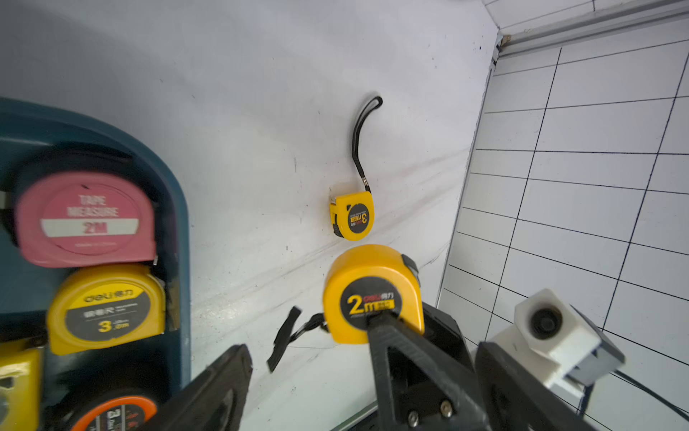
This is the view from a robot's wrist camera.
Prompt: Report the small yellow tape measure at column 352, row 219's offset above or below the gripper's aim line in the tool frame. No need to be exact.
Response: down: 5 centimeters

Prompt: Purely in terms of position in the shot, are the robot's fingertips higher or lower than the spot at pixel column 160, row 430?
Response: higher

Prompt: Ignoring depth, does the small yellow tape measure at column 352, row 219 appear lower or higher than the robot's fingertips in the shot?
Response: higher

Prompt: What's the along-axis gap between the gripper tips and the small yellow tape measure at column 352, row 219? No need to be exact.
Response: approximately 19 centimeters

